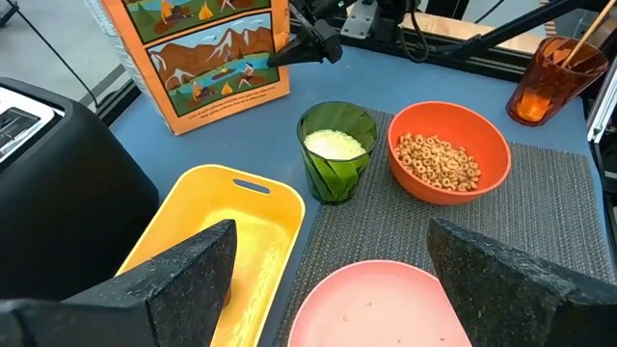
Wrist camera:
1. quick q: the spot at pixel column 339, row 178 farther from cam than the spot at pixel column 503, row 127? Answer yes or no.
no
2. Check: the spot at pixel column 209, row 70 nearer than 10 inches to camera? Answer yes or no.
no
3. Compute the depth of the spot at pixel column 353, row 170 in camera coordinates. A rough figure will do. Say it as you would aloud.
fourteen inches
